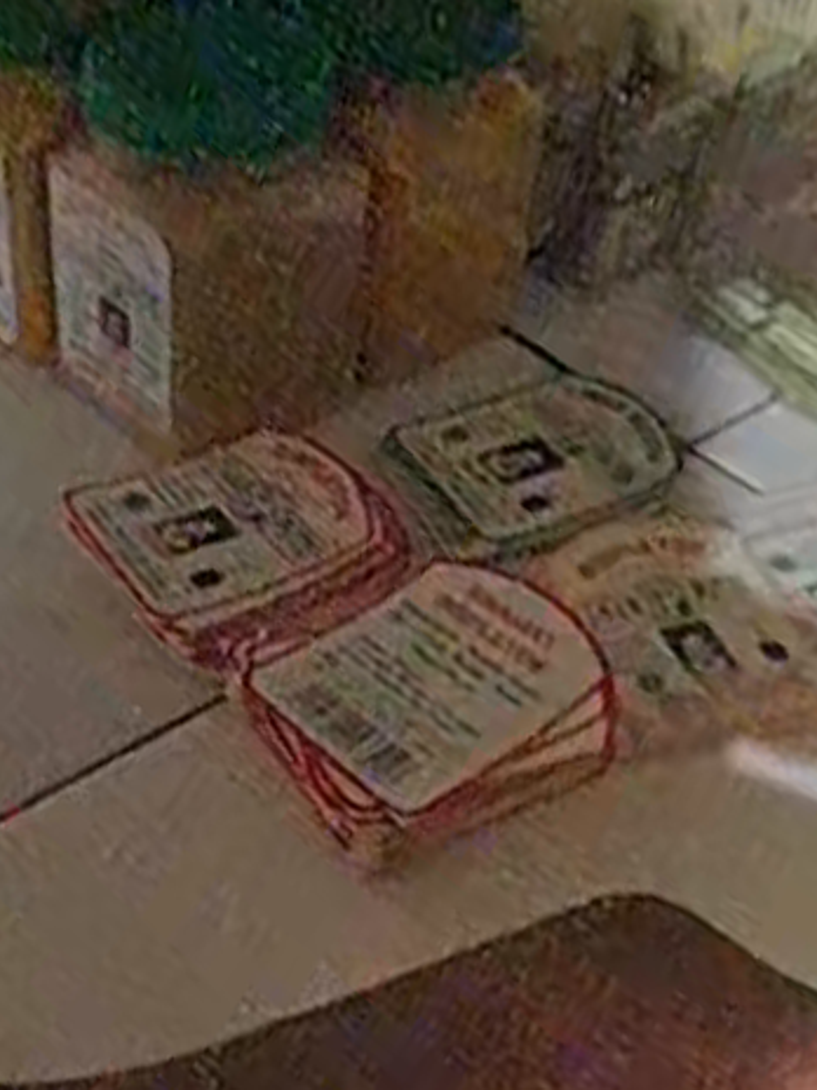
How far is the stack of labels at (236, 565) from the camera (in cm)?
40.3
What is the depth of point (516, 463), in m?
0.43
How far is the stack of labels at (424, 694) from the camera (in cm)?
35.6
